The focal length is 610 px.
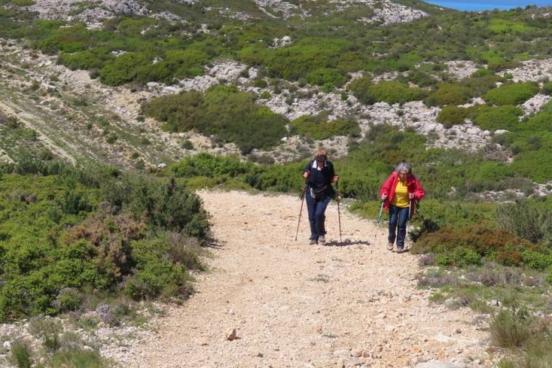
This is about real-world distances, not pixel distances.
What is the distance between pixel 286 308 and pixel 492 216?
947cm

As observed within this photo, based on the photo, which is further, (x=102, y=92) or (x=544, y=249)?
(x=102, y=92)

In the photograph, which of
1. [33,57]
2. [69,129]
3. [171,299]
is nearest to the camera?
[171,299]

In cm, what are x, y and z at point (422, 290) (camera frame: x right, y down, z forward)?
(278, 200, 1187)

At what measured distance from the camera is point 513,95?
109 ft

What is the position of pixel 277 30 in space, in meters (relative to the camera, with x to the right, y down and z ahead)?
(0.12, -13.09, 51.24)

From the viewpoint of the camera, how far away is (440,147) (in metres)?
29.9

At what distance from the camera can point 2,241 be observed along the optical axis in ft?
37.6

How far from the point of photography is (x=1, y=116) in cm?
3133

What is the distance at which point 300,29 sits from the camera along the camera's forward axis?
57.9 m

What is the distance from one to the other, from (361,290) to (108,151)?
2124 cm

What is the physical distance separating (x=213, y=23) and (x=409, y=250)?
4462cm

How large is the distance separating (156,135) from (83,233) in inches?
850

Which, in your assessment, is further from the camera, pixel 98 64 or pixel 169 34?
pixel 169 34

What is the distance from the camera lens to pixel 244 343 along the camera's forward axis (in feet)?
31.0

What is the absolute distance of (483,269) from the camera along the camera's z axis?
12.4 metres

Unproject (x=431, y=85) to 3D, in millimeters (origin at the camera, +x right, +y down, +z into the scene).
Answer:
(9333, -5934, 36596)

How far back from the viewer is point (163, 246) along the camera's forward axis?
13075mm

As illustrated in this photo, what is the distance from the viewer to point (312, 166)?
1537 centimetres

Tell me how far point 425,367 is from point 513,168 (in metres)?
20.5

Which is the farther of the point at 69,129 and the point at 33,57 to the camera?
the point at 33,57

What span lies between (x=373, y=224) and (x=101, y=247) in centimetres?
905

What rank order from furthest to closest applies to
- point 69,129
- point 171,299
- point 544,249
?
point 69,129, point 544,249, point 171,299
